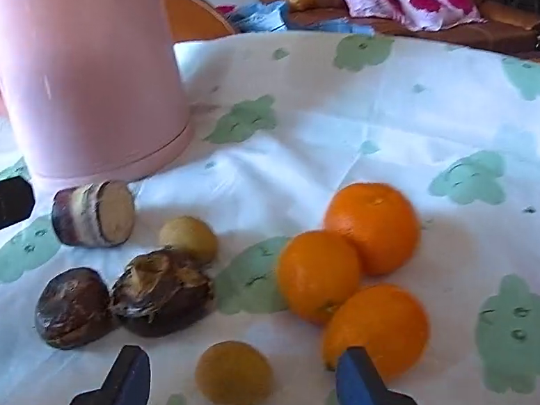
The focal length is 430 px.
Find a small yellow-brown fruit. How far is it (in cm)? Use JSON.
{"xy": [234, 373], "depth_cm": 14.7}
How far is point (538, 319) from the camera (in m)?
0.162
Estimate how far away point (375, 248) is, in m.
0.183
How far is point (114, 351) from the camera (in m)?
0.178
